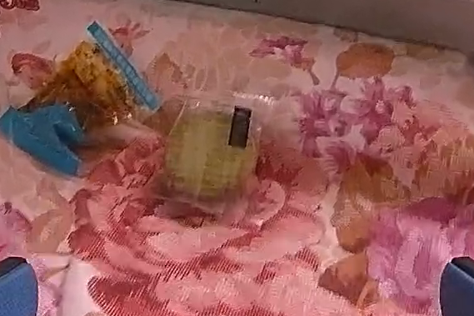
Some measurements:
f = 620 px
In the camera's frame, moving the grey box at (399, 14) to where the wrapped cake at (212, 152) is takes 11.1 centimetres to the left, 8.0 centimetres down and 3.6 centimetres back.
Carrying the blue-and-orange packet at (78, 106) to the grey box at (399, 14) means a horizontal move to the right in the frame.
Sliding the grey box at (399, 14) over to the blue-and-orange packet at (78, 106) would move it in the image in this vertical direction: down.
